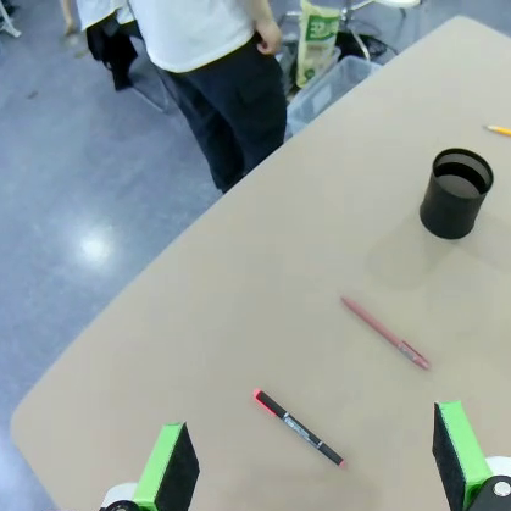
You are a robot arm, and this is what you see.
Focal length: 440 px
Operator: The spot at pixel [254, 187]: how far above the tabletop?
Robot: The spot at pixel [254, 187] is 0.0cm above the tabletop.
